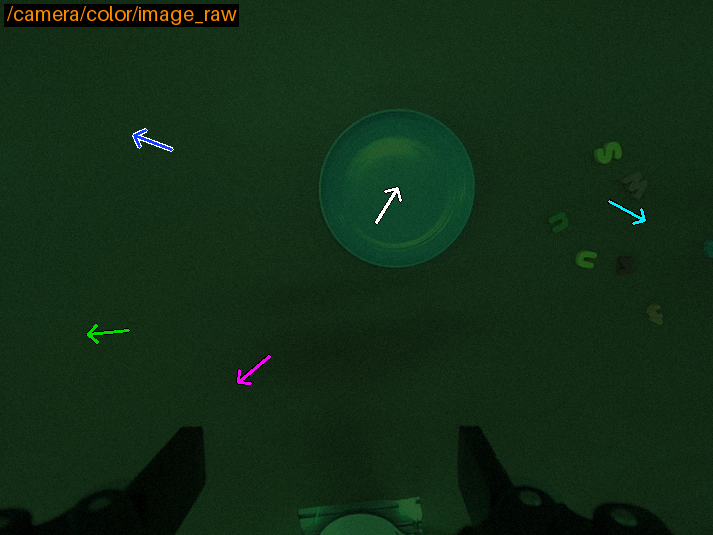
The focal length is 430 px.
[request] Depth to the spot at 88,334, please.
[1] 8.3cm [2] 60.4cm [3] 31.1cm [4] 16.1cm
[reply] 2
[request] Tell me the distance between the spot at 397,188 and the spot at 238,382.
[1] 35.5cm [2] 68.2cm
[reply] 1
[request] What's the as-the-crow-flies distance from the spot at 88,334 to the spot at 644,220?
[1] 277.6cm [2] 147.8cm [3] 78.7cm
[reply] 3
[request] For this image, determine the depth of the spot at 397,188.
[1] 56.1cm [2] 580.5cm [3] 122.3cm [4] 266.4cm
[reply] 1
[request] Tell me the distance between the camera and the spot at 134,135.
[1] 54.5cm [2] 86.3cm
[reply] 1
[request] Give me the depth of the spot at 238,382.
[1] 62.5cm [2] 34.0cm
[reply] 1
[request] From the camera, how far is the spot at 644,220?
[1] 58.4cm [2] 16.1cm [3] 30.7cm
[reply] 1
